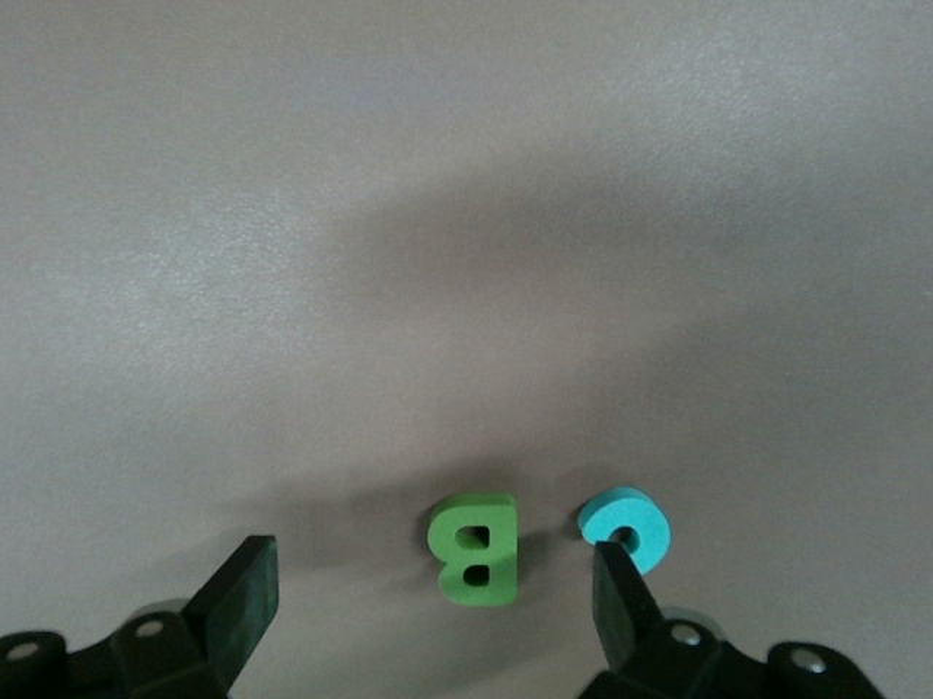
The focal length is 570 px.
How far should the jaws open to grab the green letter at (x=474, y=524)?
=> Roughly 2.4 centimeters
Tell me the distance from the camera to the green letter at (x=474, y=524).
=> Roughly 16.3 centimeters
